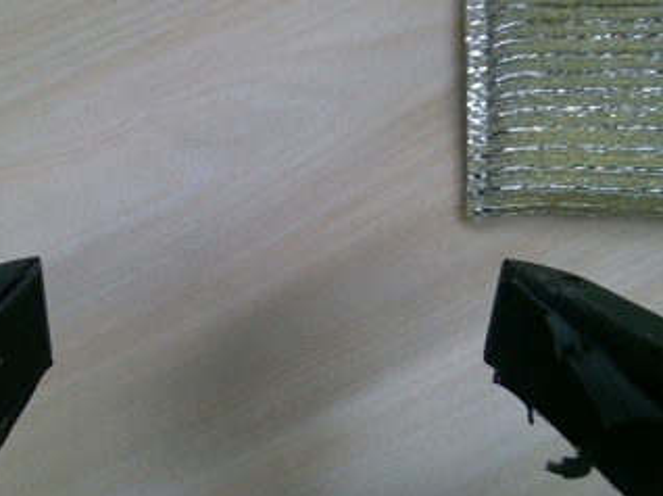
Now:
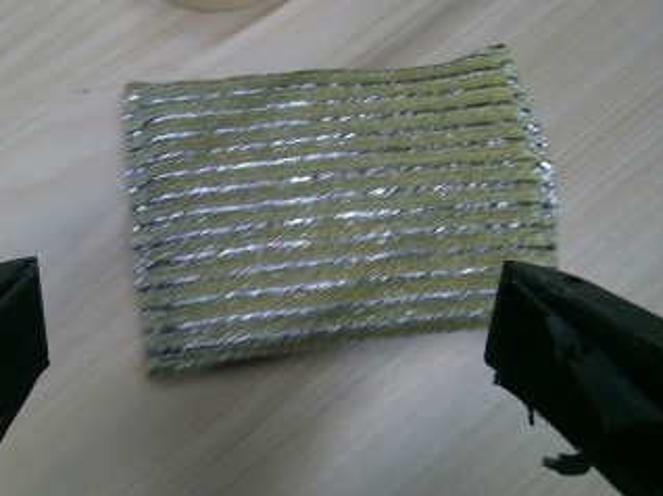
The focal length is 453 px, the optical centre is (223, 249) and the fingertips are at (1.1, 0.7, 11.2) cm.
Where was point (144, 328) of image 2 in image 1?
[470, 171]
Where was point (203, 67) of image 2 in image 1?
out of view
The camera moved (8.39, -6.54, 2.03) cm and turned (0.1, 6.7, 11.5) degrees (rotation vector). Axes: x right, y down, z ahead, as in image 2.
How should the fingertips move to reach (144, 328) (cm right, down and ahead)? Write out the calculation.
Match in image 1: (470, 171)
Lens distortion: small
Corrected for the turn = (470, 171) rotated by (-0.1, -6.7, -11.5) degrees = (386, 136)
Parallax in x = 386 - 144 = 242 px
Pixels from centre = 386 - 223 = 163 px
Depth = (focal length * move right - pixels from centre * move ahead) / parallax = (453 * 8.39 - 163 * 2.03) / 242 = (3800.67 - 330.89) / 242 = 3469.78 / 242 = 14.3 cm
Right of the camera = (x - centre x) * depth / focal length = (144 - 223) * 14.3 / 453 = -2.5 cm
Down from the camera = (y - centre y) * depth / focal length = (328 - 249) * 14.3 / 453 = 2.5 cm
Offset = (right, down, depth) - fingertips = (-2.5, 2.5, 14.3) - (1.1, 0.7, 11.2) = (-3.6, 1.8, 3.1) cm
Between the fingers? no
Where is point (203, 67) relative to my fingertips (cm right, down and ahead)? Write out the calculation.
Match in image 1: out of view, so can't triangulate
Depth ~ 16.0 cm
Right of the camera = (x - centre x) * depth / focal length = (203 - 223) * 16.0 / 453 = -0.7 cm
Down from the camera = (y - centre y) * depth / focal length = (67 - 249) * 16.0 / 453 = -6.4 cm
Offset = (right, down, depth) - fingertips = (-0.7, -6.4, 16.0) - (1.1, 0.7, 11.2) = (-1.8, -7.1, 4.8) cm
Between the fingers? no
